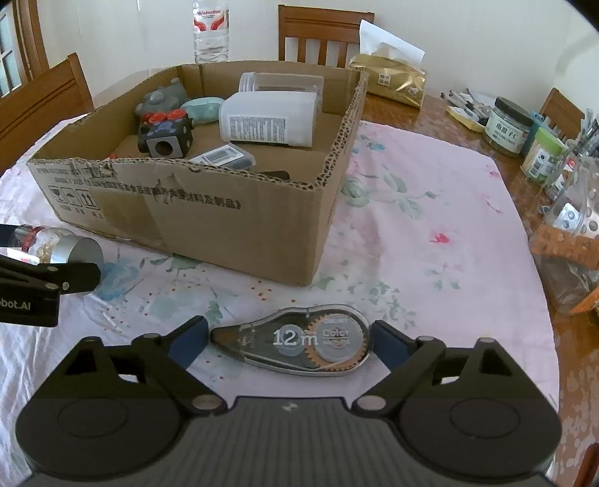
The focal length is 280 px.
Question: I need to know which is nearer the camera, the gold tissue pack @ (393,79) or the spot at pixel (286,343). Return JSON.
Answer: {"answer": "spot at pixel (286,343)"}

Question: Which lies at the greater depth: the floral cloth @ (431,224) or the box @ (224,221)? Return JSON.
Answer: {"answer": "floral cloth"}

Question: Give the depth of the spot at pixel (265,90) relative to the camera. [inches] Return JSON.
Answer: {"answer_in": 10.0}

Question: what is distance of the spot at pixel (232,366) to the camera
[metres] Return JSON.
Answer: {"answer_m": 0.140}

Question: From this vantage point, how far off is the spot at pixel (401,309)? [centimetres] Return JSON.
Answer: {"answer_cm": 16.2}

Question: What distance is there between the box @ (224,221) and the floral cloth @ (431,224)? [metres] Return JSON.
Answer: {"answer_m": 0.166}

